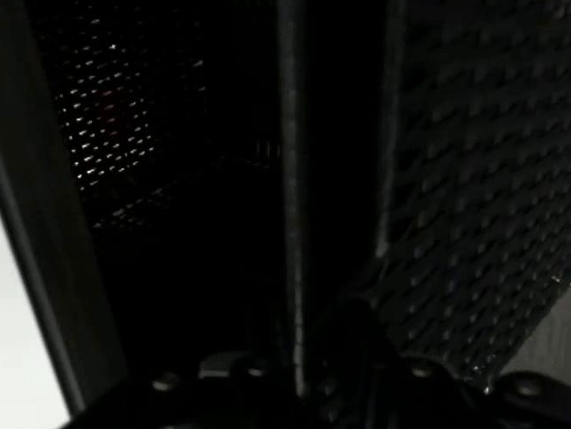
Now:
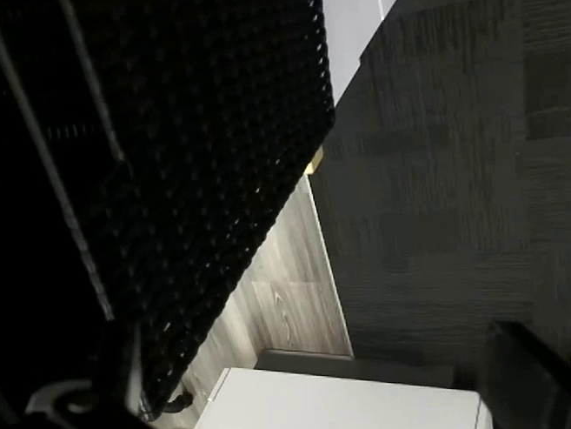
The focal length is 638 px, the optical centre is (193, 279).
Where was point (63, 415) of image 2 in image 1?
on the gripper
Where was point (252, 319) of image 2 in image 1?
hidden
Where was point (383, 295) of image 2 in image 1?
hidden
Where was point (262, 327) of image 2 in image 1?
hidden
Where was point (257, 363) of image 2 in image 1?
out of view
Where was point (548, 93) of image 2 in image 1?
out of view
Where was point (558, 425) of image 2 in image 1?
on the gripper
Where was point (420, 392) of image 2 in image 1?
out of view
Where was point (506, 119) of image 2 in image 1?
out of view
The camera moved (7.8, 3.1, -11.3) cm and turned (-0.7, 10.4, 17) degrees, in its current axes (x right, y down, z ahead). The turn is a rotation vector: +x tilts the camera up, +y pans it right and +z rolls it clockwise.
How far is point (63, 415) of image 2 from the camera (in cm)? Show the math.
In image 1: it moves with the camera, so can't triangulate
Estimated depth ≈ 11.1 cm
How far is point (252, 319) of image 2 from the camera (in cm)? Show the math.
In image 1: hidden, so can't triangulate
Estimated depth ≈ 210.5 cm
